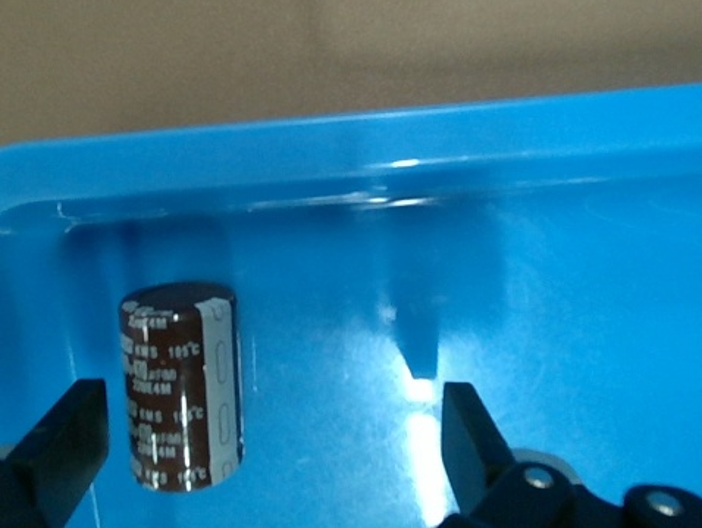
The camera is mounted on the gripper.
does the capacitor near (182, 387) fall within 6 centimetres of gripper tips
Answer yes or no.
Yes.
